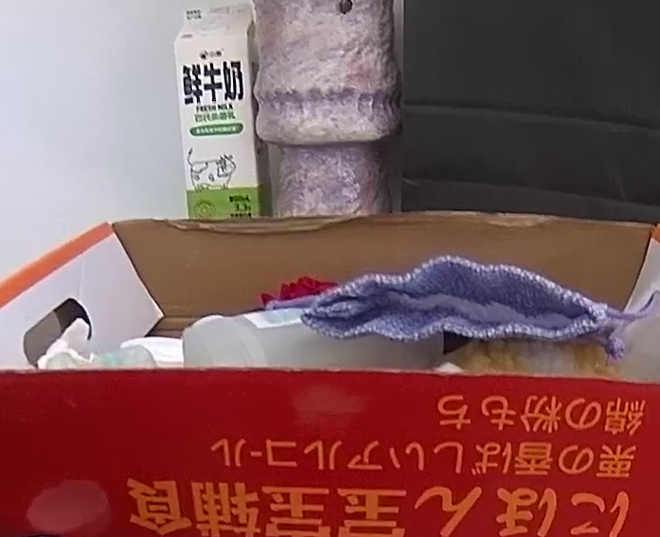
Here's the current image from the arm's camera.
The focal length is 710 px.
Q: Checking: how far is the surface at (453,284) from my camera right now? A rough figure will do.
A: 19 cm
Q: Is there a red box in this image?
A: yep
